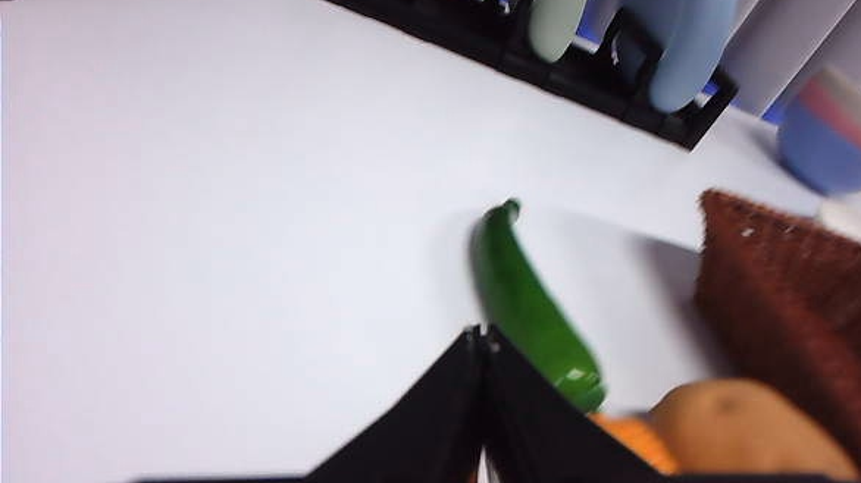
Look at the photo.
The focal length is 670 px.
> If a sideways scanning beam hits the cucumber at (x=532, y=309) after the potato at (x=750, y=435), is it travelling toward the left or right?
Left
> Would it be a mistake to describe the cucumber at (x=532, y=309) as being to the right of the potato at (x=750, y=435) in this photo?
Yes
